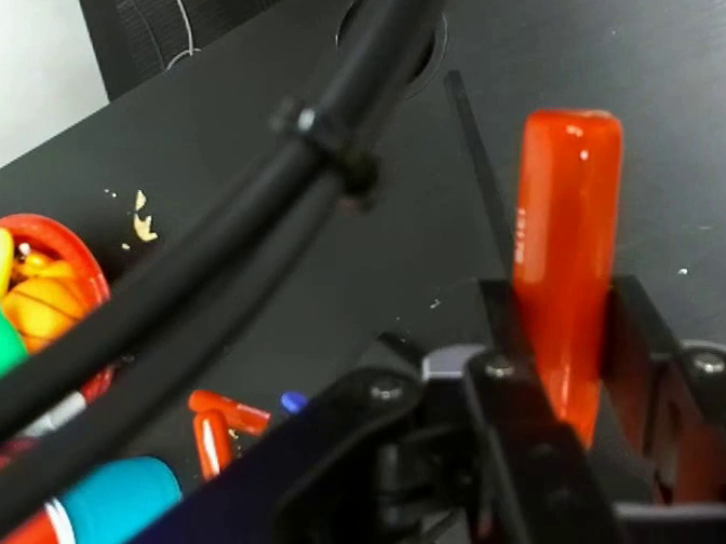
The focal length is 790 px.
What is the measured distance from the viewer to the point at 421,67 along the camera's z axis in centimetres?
51.1

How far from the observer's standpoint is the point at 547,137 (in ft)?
0.52

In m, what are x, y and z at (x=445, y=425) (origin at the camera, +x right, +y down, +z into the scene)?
(0.013, 0.023, 0.121)

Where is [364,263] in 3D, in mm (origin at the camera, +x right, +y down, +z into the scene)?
(2, -6, 533)

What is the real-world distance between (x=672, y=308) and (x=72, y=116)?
1.28 m

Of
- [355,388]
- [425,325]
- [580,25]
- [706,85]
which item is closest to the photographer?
[355,388]

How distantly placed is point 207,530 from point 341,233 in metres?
0.45

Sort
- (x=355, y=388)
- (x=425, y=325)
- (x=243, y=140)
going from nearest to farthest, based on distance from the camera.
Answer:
1. (x=355, y=388)
2. (x=425, y=325)
3. (x=243, y=140)

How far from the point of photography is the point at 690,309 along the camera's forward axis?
440 millimetres

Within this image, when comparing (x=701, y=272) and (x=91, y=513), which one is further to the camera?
(x=91, y=513)

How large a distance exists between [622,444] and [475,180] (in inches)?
7.14

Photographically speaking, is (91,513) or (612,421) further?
(91,513)

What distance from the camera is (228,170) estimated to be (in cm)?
58.0

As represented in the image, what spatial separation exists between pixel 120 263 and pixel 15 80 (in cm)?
87.0

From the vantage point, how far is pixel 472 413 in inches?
4.57

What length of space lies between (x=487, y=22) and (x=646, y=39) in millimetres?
99

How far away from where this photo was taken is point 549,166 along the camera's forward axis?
0.16 meters

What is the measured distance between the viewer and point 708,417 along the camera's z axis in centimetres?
10.8

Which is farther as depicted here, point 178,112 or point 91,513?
point 178,112

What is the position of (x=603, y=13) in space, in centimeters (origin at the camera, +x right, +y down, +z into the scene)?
(14.2, -15.3, 45.6)

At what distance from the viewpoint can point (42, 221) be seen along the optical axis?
0.60m

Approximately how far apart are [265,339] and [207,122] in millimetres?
165

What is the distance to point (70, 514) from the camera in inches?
20.14
